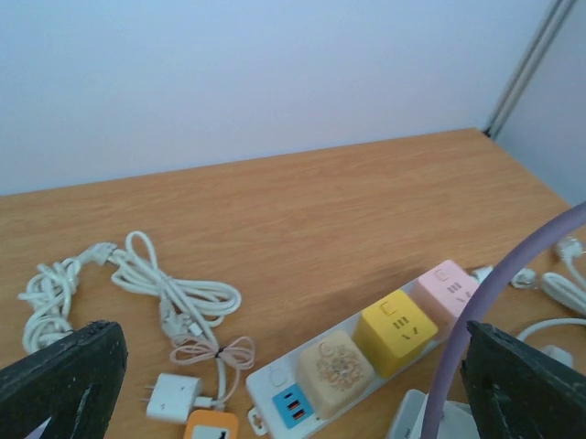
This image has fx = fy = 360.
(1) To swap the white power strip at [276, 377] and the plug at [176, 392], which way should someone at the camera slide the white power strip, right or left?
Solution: left
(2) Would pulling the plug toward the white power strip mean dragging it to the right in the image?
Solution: yes
